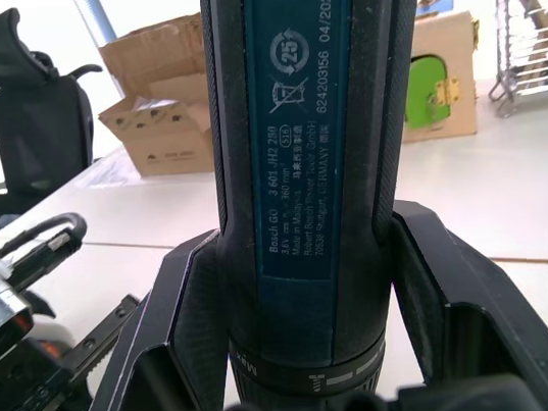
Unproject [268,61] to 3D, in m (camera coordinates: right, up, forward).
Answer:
(-0.001, 0.022, 0.061)

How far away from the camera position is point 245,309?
0.265 feet

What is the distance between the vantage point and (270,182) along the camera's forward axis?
0.220ft

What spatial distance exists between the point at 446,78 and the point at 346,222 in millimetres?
394

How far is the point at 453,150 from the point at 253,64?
0.426 meters

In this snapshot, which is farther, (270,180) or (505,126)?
(505,126)

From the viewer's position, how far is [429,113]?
0.419m

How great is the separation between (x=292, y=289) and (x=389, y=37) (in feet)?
0.152

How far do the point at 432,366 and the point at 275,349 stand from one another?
0.031 meters

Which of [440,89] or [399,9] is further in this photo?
[440,89]

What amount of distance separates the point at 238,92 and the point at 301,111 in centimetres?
1.1

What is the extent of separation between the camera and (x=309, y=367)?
8.2 centimetres

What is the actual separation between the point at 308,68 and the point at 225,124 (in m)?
0.017

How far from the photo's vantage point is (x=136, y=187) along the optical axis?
58.1cm

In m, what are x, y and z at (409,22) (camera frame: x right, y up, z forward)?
(0.021, 0.029, 0.063)

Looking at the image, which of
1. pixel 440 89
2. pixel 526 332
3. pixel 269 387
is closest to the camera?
pixel 526 332

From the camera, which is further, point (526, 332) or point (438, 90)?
point (438, 90)

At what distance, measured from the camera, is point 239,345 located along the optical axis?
0.088m

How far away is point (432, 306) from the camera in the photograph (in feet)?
0.205

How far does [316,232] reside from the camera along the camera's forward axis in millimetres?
70

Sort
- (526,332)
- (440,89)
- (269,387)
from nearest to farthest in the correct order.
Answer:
(526,332), (269,387), (440,89)

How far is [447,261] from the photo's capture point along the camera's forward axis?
0.214 ft

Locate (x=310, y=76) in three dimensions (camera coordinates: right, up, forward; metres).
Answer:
(0.006, 0.020, 0.061)
